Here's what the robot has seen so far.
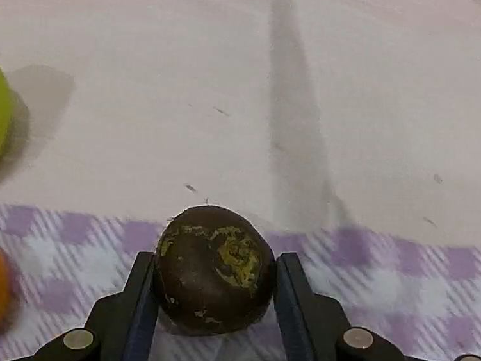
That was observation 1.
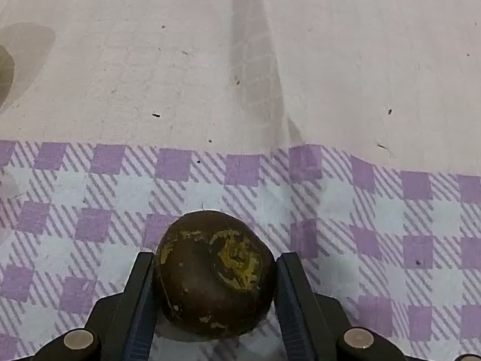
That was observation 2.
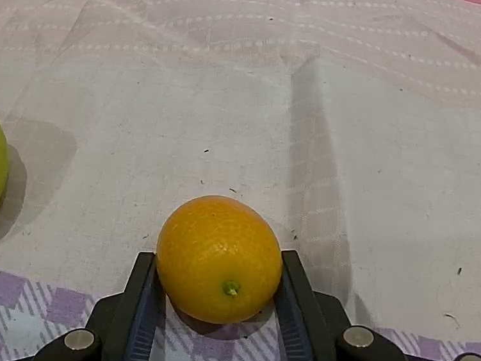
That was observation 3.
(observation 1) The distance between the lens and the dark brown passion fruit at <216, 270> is 10.1 centimetres.
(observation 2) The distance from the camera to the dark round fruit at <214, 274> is 10.1 centimetres.
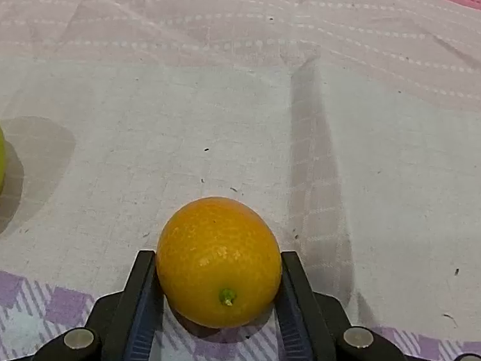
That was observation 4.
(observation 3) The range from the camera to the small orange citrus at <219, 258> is 9.7 centimetres.
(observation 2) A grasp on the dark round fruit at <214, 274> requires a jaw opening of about 3.4 centimetres.
